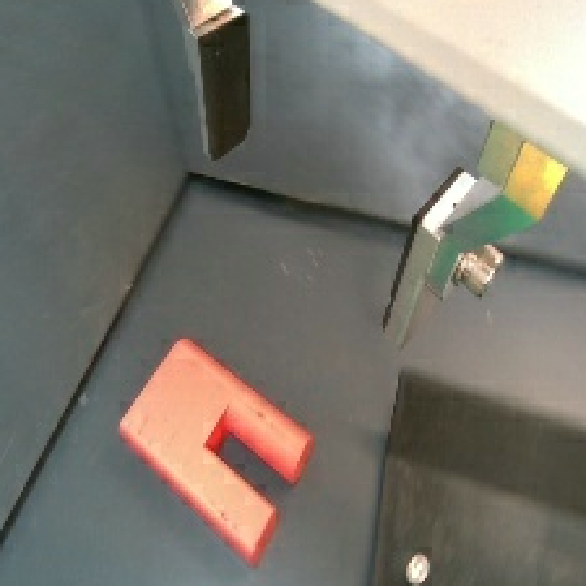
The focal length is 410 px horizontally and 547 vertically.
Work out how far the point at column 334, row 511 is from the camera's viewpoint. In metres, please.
Roughly 0.239 metres.
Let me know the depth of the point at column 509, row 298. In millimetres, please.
Roughly 309 millimetres.
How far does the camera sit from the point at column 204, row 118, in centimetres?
Roughly 17.6 centimetres.
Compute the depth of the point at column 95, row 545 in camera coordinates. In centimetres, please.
Roughly 23.1 centimetres.
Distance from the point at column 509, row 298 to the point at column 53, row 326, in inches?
Roughly 12.8 inches.
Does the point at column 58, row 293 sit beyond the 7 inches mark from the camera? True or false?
True.
